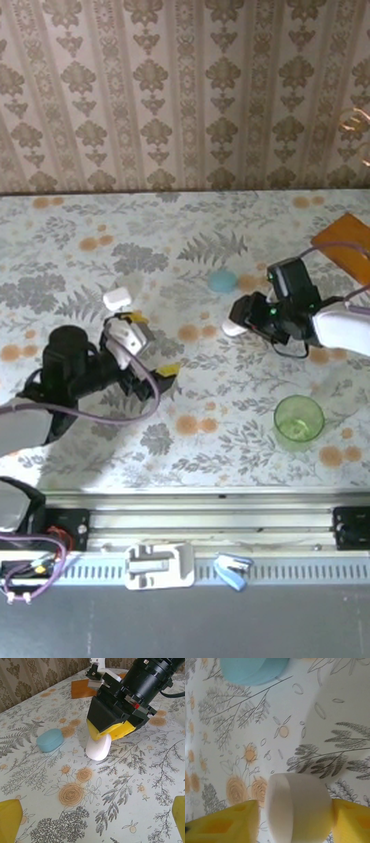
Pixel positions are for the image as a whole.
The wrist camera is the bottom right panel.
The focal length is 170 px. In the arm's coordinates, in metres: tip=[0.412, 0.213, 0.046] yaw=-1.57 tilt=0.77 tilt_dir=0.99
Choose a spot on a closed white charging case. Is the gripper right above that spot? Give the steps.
Closed white charging case: pixel (300, 802)
Where the gripper would land: (295, 808)
Offset right in the image ≈ 0.007 m
Offset up in the image ≈ 0.006 m
Image right, in the arm's axes = (cos(yaw), sin(yaw)) = (cos(-1.57), sin(-1.57)) = (0.001, -1.000)
Image up, in the arm's axes = (-sin(yaw), cos(yaw)) = (1.000, 0.001)
Move = offset right × image right + offset up × image up = 0.007 × (0.001, -1.000) + 0.006 × (1.000, 0.001) = (0.006, -0.007) m
Target = tip + move = (0.412, 0.213) + (0.006, -0.007) = (0.418, 0.206) m
Distance to move = √(0.006² + (-0.007)²) = 0.009 m
Lined up (within 0.02 m)? 0.009 < 0.02, so yes
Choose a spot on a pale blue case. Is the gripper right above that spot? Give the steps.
Pale blue case: pixel (253, 661)
Where the gripper would land: (295, 808)
Offset right in the image ≈ -0.033 m
Offset up in the image ≈ 0.091 m
Image right, in the arm's axes = (cos(yaw), sin(yaw)) = (cos(-1.57), sin(-1.57)) = (0.001, -1.000)
Image up, in the arm's axes = (-sin(yaw), cos(yaw)) = (1.000, 0.001)
Move = offset right × image right + offset up × image up = -0.033 × (0.001, -1.000) + 0.091 × (1.000, 0.001) = (0.091, 0.033) m
Target = tip + move = (0.412, 0.213) + (0.091, 0.033) = (0.503, 0.246) m
Distance to move = √(0.091² + 0.033²) = 0.097 m
Lined up (within 0.02 m)? 0.097 ≥ 0.02, so no
